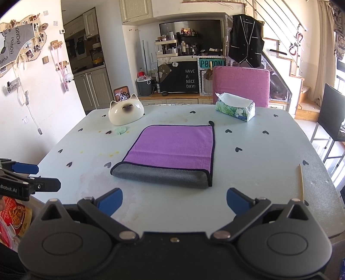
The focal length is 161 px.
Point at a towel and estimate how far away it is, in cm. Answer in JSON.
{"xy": [172, 149], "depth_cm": 53.4}
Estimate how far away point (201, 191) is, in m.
0.393
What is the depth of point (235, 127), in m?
0.611
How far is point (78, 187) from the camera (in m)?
0.435
